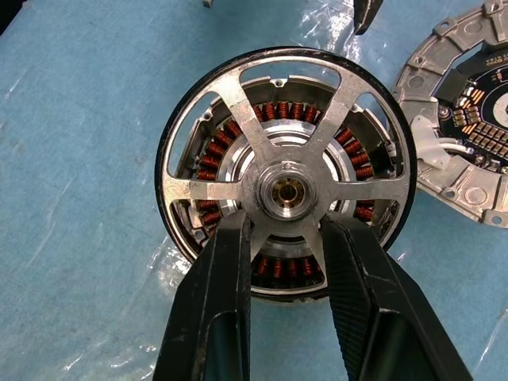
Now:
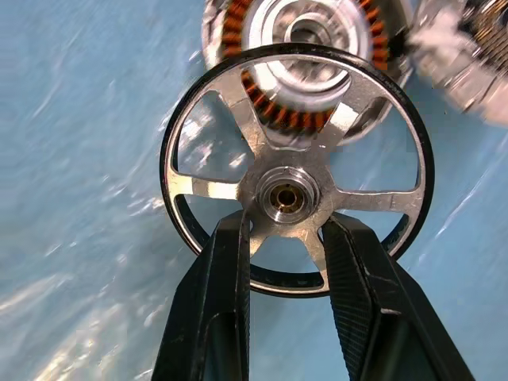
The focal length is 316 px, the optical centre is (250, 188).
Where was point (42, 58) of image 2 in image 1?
[40, 248]
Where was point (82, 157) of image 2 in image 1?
[83, 337]
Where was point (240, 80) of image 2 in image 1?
moved
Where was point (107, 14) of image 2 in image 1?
[94, 193]
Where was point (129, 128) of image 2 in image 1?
[126, 296]
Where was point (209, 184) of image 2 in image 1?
moved
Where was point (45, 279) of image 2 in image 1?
out of view
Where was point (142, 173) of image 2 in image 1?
[144, 341]
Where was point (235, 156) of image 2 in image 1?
hidden
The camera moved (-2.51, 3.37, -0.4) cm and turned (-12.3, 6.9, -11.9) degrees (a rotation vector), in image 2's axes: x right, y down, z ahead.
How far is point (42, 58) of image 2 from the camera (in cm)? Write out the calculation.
In image 1: (40, 248)
Lens distortion: small
Without the rotation = (40, 248) rotated by (12.3, -6.9, 11.9) degrees = (-21, 130)
Shift in y = 130 - 58 = 72 px
Pixels from centre = 130 - 188 = -58 px
Depth = (focal length * move down - pixels from centre * move ahead) / shift = (316 * 3.37 - (-58) * (-0.4)) / 72 = (1064.92 - 23.2) / 72 = 1041.72 / 72 = 14.5 cm
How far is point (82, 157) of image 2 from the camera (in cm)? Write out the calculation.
In image 1: (83, 337)
Lens distortion: small
Without the rotation = (83, 337) rotated by (12.3, -6.9, 11.9) degrees = (23, 228)
Shift in y = 228 - 157 = 71 px
Pixels from centre = 228 - 188 = 40 px
Depth = (focal length * move down - pixels from centre * move ahead) / shift = (316 * 3.37 - 40 * (-0.4)) / 71 = (1064.92 - (-16)) / 71 = 1080.92 / 71 = 15.2 cm
